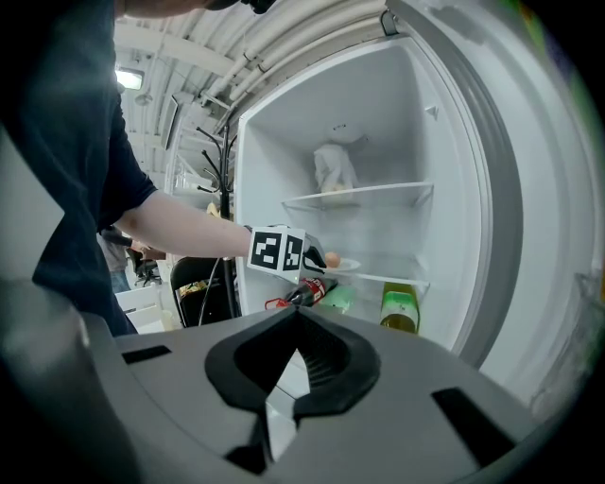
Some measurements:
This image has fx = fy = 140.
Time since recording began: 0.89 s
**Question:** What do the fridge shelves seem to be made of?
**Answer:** They look like glass or clear plastic with pale edges.

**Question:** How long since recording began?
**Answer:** 0.89 s

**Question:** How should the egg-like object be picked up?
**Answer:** Gently, with a light grip.

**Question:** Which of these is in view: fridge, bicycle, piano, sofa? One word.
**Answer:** Fridge

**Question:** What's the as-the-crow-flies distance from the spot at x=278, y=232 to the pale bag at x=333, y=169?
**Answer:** about 13.9 inches

